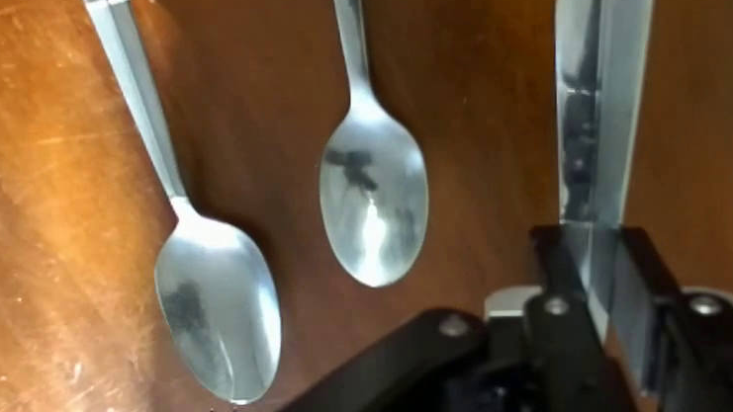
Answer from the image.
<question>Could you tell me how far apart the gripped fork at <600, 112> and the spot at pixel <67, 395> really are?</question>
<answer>about 19.1 cm</answer>
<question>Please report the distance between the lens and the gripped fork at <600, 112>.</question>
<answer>about 15.3 cm</answer>
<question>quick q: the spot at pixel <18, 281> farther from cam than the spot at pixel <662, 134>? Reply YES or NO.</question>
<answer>YES</answer>
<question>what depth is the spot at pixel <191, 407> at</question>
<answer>about 24.5 cm</answer>
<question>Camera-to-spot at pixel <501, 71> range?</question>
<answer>about 19.3 cm</answer>
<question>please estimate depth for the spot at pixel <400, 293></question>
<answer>about 22.2 cm</answer>
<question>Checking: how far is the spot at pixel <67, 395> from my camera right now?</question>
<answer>about 24.7 cm</answer>
